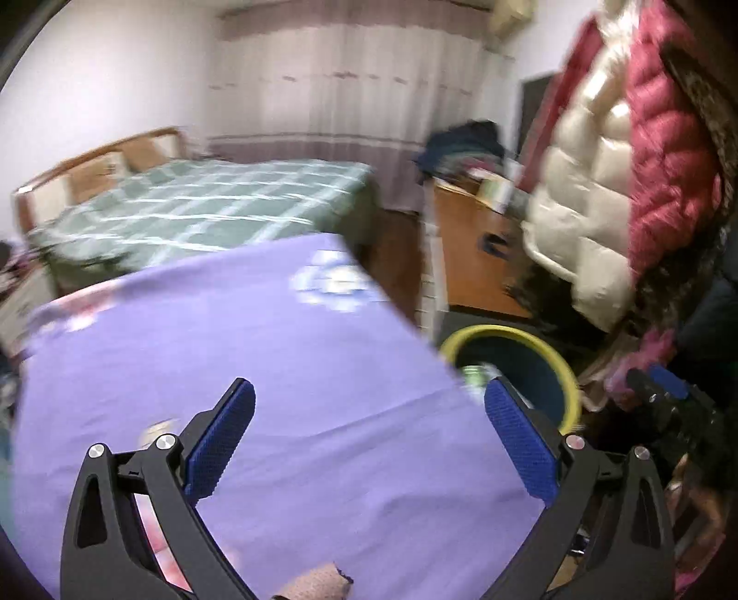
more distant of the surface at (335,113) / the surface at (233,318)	The surface at (335,113).
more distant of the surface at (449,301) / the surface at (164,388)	The surface at (449,301).
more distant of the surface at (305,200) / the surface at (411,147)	The surface at (411,147).
